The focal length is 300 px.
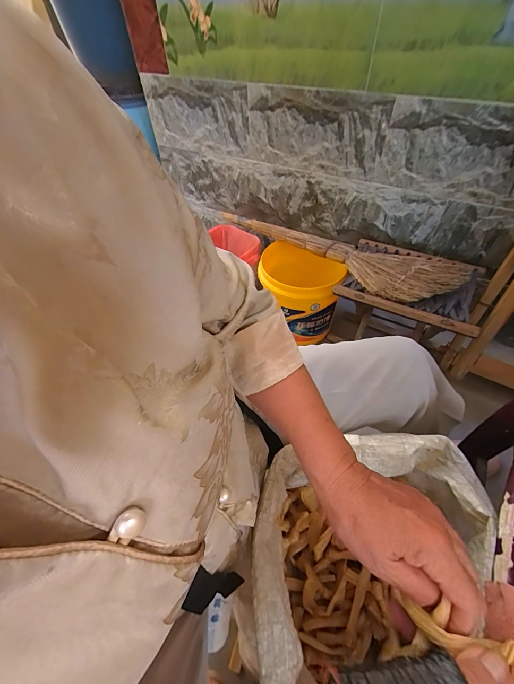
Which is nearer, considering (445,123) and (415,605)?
(415,605)

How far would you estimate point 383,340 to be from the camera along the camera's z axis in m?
0.484

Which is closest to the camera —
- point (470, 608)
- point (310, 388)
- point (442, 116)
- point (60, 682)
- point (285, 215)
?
point (60, 682)

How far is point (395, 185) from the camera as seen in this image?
850 mm

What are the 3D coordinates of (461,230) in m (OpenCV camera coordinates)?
(0.560, -0.304, 0.832)

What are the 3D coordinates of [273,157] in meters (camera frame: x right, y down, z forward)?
(0.051, -0.584, 0.959)

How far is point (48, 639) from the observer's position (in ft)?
0.355

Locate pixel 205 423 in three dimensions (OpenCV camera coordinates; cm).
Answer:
(-2.6, 4.1, 15.4)

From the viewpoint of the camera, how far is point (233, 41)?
805 millimetres

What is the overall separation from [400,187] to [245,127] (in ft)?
1.644

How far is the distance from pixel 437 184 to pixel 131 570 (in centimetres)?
98.2

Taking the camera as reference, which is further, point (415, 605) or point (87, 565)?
point (415, 605)

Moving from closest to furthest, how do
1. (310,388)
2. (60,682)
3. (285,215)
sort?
(60,682)
(310,388)
(285,215)

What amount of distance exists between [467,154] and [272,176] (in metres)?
0.533

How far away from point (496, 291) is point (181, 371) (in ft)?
2.816

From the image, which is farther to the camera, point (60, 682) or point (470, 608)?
point (470, 608)

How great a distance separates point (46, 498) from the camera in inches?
4.72

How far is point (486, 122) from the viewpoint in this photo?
0.662 meters

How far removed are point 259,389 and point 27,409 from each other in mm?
208

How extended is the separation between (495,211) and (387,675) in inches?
37.45

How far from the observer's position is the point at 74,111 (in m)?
0.129

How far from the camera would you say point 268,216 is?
1098 mm

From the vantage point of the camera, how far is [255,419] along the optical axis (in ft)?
1.263
